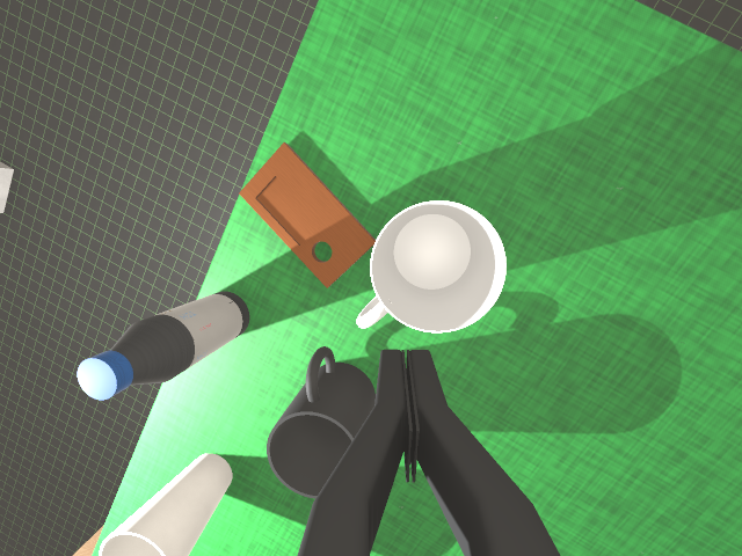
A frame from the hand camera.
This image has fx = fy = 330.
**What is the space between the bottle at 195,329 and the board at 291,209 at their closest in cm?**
8.3

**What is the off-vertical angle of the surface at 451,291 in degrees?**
5

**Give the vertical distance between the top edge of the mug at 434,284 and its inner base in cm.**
10.6

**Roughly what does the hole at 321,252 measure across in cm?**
2.1

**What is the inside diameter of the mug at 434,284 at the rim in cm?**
8.4

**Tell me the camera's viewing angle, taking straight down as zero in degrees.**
13

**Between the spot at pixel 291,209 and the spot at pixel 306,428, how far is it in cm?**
22.5

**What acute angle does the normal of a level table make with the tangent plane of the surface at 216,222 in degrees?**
90

